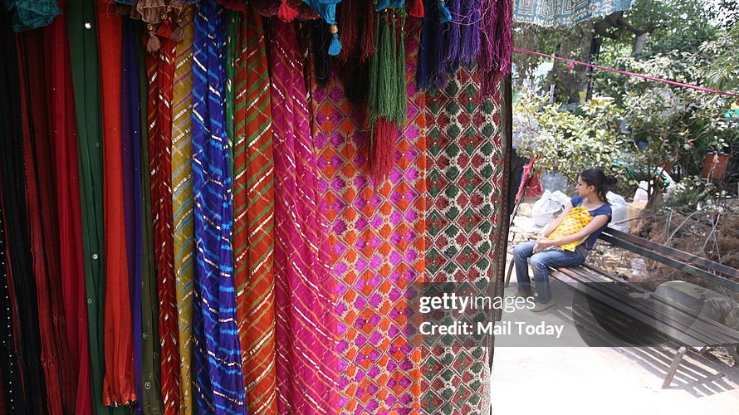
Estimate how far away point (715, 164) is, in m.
4.46
